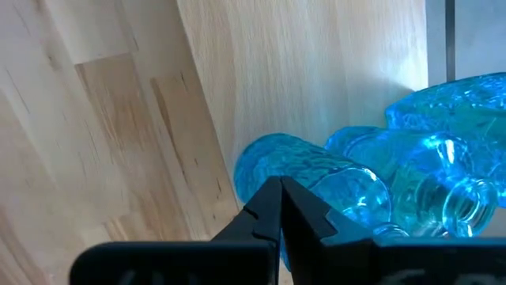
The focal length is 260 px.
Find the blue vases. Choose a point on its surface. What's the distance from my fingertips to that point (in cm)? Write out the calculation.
Where the fingertips would meet: at (283, 186), depth ≈ 10.9 cm
Blue vases: at (317, 178), depth ≈ 12.1 cm
Forward = object depth - fingertip depth = 12.1 - 10.9 = 1.2 cm
Right of the fingertips ≈ 1.7 cm
Down from the fingertips ≈ -0.2 cm
Distance = sqrt(forward^2 + right^2 + down^2) = sqrt(1.2^2 + 1.7^2 + (-0.2)^2) = 2.1 cm
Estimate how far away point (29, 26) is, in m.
0.164
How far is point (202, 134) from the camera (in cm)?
21.7
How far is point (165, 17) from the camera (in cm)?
19.0
